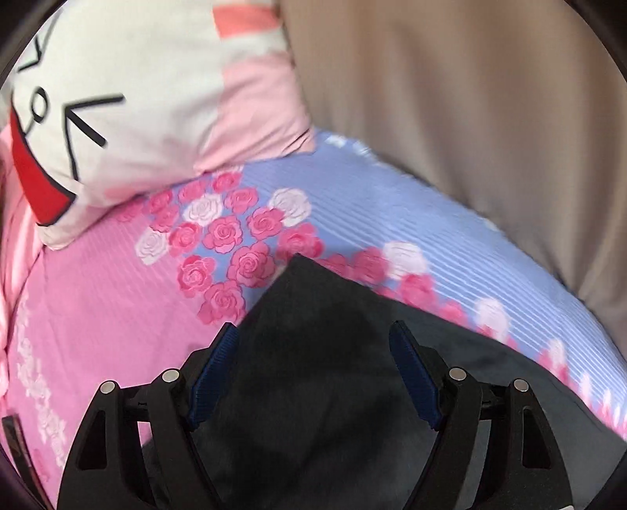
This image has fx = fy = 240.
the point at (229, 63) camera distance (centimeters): 12.6
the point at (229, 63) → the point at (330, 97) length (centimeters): 11.9
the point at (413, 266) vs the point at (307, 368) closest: point at (307, 368)
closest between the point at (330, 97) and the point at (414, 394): point at (414, 394)
